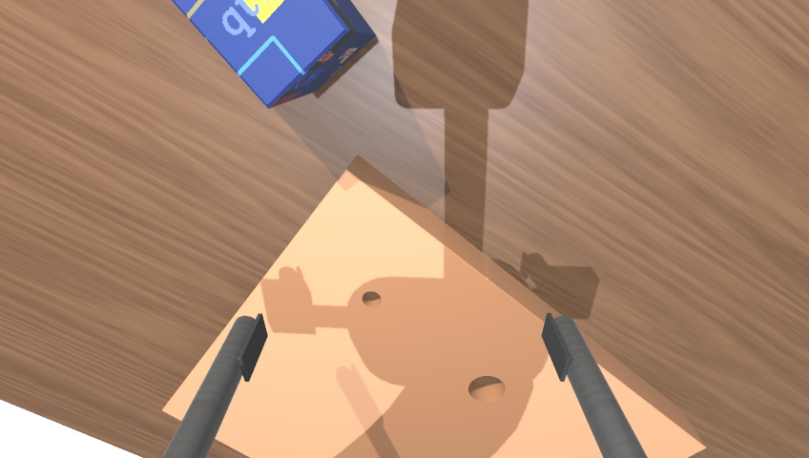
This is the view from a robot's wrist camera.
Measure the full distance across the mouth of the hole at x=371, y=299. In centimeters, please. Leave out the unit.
0.8
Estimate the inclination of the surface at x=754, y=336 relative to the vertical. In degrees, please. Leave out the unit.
90
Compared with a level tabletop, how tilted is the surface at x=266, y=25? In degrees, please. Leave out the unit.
0
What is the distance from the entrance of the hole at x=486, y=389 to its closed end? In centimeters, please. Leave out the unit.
1.0
